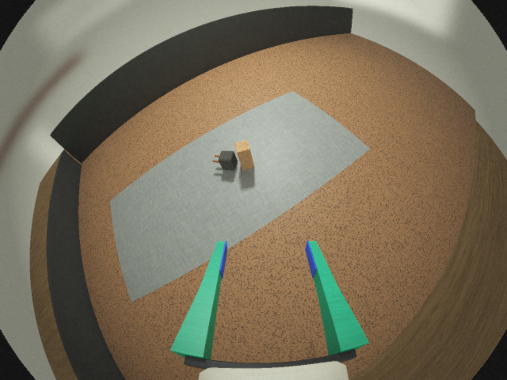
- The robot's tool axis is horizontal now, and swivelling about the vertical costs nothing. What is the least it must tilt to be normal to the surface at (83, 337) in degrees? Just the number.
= 0
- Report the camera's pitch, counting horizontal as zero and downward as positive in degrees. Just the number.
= 61
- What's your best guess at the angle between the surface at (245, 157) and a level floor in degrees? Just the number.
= 90
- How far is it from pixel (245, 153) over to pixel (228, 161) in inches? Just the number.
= 1.6
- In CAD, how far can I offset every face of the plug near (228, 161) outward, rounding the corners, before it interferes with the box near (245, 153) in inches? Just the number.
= 0.2
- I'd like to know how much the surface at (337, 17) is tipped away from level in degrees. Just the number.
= 90
